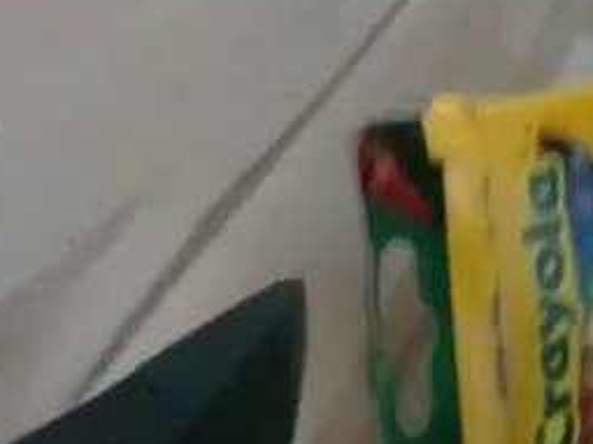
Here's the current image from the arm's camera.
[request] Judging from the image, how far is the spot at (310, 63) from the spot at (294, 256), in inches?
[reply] 1.9 inches.
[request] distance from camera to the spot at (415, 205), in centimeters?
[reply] 10.9 centimeters.
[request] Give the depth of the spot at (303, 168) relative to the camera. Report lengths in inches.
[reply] 5.9 inches.
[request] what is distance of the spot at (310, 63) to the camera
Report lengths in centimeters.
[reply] 16.3 centimeters.
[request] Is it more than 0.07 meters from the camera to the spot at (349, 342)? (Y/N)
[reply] Y.
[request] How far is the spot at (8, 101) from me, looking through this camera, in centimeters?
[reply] 13.4 centimeters.
